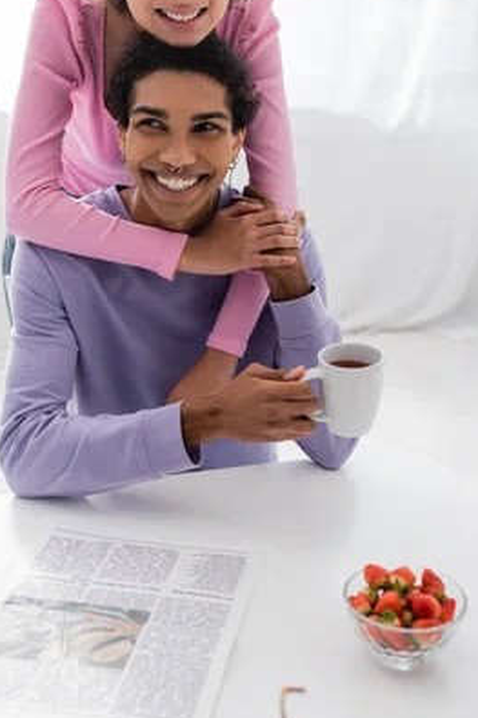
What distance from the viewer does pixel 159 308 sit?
5.01 ft

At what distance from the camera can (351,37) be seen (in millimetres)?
3381

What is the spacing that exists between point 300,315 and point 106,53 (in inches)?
21.0

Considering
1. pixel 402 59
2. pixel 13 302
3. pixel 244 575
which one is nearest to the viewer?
pixel 244 575

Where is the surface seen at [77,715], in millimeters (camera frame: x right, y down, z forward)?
(-129, 283, 940)

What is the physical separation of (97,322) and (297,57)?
2106mm

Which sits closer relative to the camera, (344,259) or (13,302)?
(13,302)

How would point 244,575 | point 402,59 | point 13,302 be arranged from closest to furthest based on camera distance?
point 244,575 → point 13,302 → point 402,59

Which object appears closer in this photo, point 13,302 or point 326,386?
point 326,386

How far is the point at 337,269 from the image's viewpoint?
3.60 metres

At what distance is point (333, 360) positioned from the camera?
122 cm

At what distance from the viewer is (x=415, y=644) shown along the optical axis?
968 mm

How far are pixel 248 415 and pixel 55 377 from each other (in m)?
0.30

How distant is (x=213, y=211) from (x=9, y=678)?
0.75m

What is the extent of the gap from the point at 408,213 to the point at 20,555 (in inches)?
102

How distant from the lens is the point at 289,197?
5.81 ft

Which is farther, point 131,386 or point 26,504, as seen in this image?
point 131,386

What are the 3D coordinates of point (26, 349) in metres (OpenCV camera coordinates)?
(-0.26, -0.01, 1.43)

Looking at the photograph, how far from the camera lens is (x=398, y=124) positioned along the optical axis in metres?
3.48

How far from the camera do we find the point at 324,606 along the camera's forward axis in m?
1.09

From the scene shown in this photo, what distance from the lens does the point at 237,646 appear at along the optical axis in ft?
3.39

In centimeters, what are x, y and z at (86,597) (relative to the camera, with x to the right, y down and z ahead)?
(-14, 22, 110)

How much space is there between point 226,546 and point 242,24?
2.87 feet
